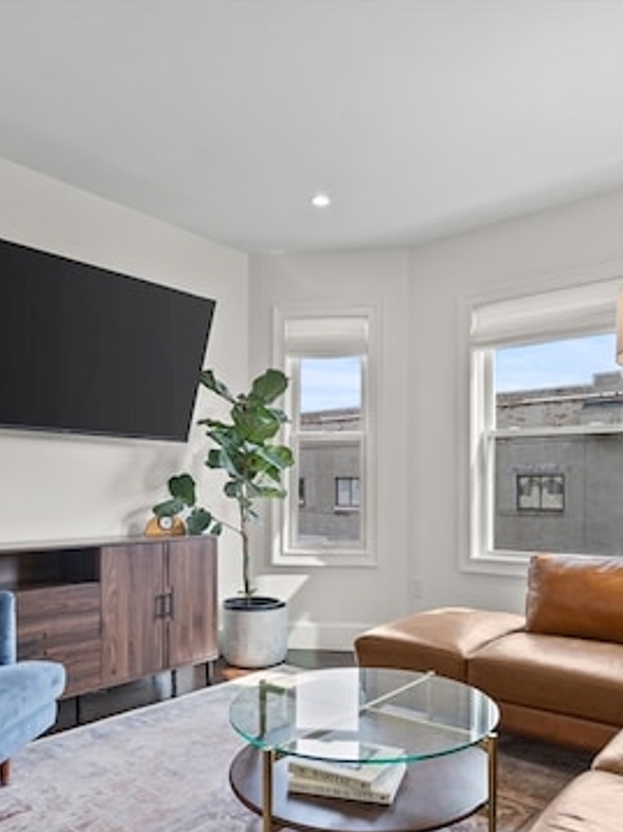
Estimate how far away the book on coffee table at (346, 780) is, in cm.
178.4
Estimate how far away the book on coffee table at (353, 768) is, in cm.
177.0
